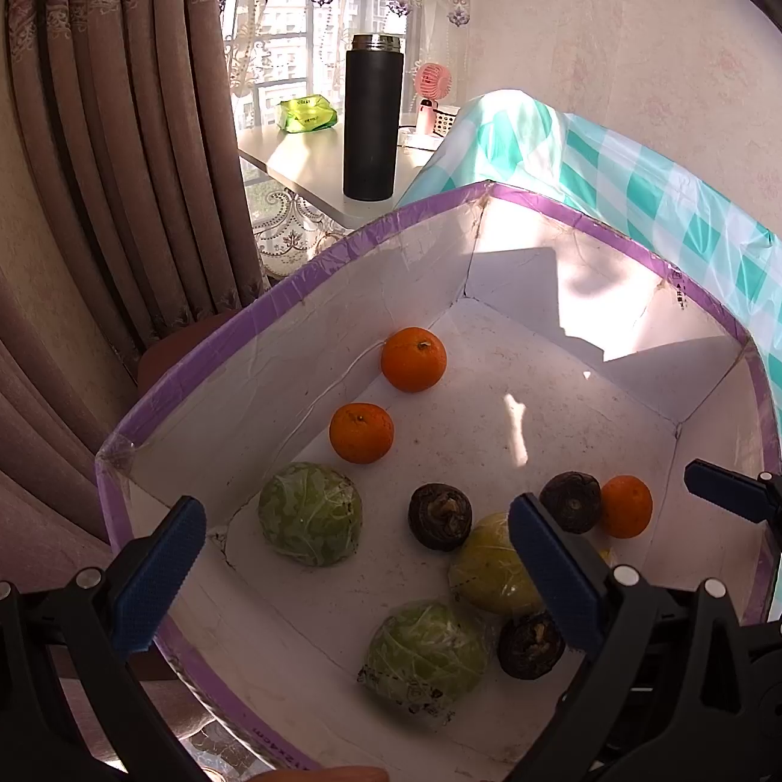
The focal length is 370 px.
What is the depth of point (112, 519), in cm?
9.2
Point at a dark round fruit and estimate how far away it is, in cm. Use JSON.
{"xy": [441, 517], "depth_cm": 18.7}
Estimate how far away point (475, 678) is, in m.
0.13
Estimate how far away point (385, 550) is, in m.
0.20
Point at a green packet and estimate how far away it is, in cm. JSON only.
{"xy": [301, 115], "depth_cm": 65.6}
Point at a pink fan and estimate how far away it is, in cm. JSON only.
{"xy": [431, 82], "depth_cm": 55.1}
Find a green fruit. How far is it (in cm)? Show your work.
Pixel: (311, 509)
Edges: (258, 514), (361, 514)
Apparent size = 361 - 258 = 103 px
Actual size ~ 5.5 cm
Depth = focal length * actual size / apparent size = 370 * 5.5 / 103 = 19.8 cm
